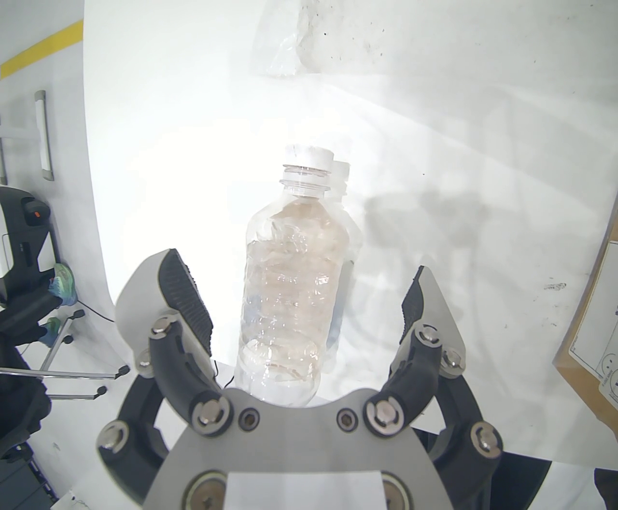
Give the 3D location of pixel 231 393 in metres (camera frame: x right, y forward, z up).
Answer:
(-0.020, 0.065, -0.039)

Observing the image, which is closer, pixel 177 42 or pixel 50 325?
pixel 177 42

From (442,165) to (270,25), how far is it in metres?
0.153

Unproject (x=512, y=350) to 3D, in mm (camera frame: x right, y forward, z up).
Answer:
(154, 157, -67)

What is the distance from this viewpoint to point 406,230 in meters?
0.160

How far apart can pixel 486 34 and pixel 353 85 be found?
0.080 meters

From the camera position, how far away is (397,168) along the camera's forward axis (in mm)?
152

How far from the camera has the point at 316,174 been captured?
134mm

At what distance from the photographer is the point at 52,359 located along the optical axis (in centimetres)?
135.0

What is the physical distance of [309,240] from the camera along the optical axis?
136mm

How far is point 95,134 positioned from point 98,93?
0.040 metres

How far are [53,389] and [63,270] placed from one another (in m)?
1.309

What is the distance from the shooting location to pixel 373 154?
155 mm

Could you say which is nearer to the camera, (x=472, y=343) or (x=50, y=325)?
(x=472, y=343)

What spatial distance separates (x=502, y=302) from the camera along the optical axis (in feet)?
0.498

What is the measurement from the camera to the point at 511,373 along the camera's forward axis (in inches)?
6.33

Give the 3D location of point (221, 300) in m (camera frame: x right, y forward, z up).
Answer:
(-0.079, 0.231, -0.043)

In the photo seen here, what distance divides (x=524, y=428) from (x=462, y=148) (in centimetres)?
22.2

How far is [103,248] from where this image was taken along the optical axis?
0.894 ft

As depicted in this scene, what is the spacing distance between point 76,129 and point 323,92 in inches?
59.41

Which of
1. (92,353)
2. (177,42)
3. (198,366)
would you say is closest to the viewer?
(198,366)

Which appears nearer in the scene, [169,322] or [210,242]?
[169,322]

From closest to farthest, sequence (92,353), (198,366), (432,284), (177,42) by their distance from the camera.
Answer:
1. (198,366)
2. (432,284)
3. (177,42)
4. (92,353)
